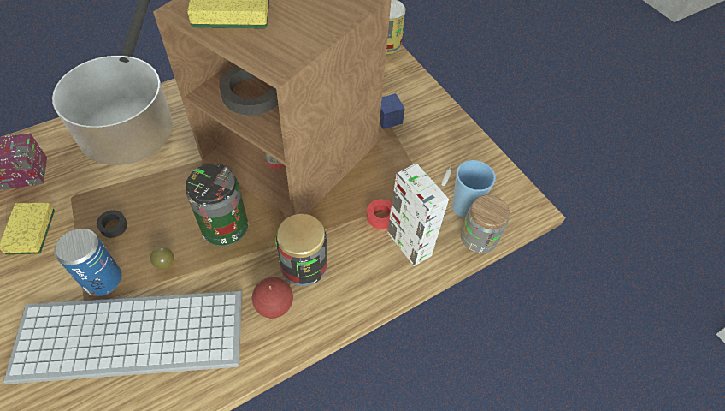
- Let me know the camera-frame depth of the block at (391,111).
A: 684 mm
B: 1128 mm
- B
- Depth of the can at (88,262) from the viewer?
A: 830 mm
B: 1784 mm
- A
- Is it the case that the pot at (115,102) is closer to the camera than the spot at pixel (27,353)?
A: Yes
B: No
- B
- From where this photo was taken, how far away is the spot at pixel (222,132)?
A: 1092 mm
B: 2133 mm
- A
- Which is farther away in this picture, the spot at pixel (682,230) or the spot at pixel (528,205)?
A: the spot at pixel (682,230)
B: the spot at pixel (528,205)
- A
